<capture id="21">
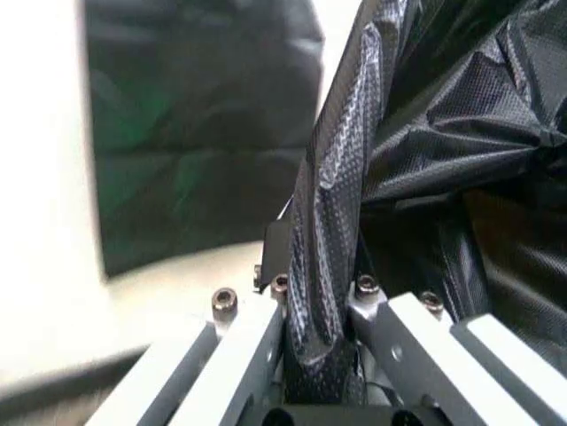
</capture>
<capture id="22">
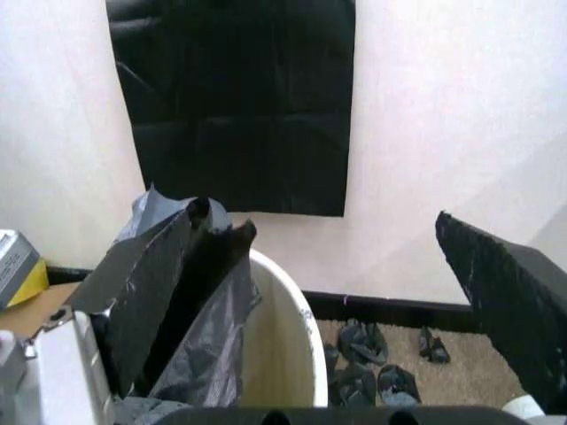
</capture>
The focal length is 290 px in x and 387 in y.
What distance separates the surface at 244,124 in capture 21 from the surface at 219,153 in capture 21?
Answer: About 1.7in.
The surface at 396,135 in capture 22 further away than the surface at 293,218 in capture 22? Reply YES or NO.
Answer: NO
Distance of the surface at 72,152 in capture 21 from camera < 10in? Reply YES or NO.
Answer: NO
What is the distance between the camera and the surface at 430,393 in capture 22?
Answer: About 18.8in.
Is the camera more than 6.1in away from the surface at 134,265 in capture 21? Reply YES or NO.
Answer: YES
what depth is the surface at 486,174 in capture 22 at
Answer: 15.1in, roughly.
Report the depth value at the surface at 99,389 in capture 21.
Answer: 18.1in or so.
